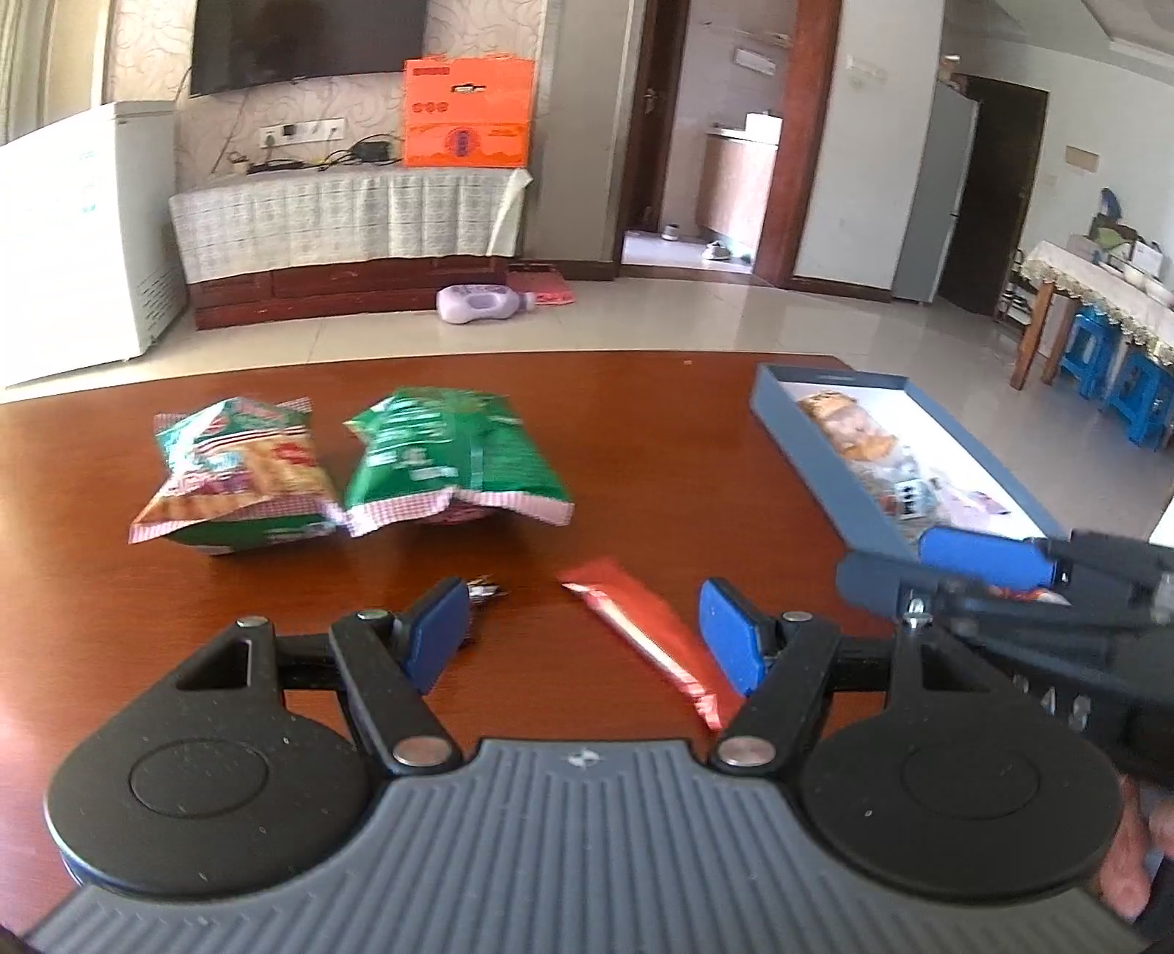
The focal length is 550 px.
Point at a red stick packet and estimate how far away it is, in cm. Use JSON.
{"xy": [646, 639], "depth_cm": 23.8}
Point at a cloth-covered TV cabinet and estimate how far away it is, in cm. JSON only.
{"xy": [345, 213], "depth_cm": 152.8}
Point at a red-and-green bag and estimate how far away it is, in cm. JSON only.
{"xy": [235, 470], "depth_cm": 22.8}
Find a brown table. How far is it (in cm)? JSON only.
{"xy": [646, 412], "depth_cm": 43.3}
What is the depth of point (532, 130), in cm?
188.3
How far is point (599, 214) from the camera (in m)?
2.183
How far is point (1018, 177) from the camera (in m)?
2.979
